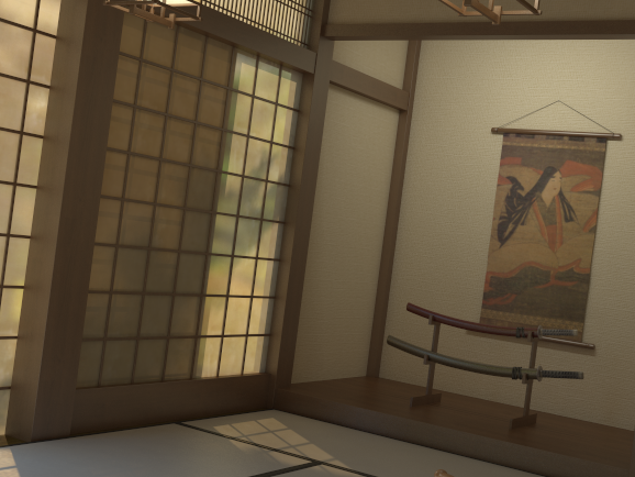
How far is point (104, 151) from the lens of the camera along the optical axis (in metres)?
4.91

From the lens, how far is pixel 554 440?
584cm

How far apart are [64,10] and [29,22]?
0.66 ft

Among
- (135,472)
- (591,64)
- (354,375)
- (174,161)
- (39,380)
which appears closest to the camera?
(135,472)

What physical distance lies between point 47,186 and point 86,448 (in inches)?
50.7

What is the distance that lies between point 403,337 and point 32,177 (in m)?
3.61

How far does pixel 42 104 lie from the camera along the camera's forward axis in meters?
4.79

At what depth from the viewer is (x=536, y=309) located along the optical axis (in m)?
6.98

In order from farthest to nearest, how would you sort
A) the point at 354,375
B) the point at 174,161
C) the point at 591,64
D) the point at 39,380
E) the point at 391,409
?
the point at 354,375 → the point at 591,64 → the point at 391,409 → the point at 174,161 → the point at 39,380

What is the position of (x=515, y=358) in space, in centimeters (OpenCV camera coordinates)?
(143, 87, 706)

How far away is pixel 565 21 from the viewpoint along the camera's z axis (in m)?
5.58

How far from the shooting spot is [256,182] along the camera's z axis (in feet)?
20.3

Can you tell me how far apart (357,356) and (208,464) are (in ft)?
9.55

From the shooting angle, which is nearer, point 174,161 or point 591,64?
point 174,161

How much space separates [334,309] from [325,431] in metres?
1.39

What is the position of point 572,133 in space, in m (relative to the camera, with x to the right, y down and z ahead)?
(1.81, -0.74, 6.91)

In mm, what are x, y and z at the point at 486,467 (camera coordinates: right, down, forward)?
(938, 1274, 5435)

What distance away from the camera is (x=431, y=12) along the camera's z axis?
609cm

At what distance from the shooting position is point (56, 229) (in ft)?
15.4

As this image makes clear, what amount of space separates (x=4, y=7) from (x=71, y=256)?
1.23 m

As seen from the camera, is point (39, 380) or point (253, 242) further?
point (253, 242)

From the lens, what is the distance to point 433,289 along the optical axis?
7442mm
